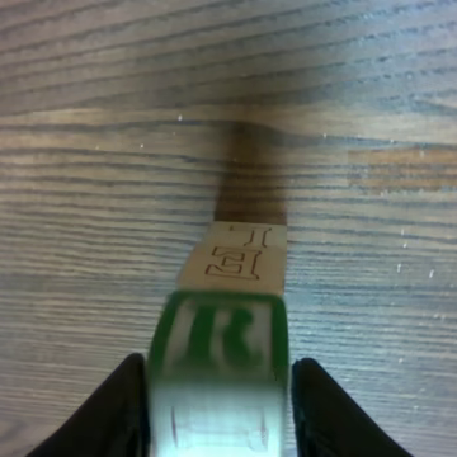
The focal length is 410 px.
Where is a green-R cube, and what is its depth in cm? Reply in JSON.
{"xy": [217, 362], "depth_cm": 8.3}
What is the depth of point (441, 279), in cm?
16.4
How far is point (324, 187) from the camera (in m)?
0.16
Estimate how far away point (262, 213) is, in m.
0.17
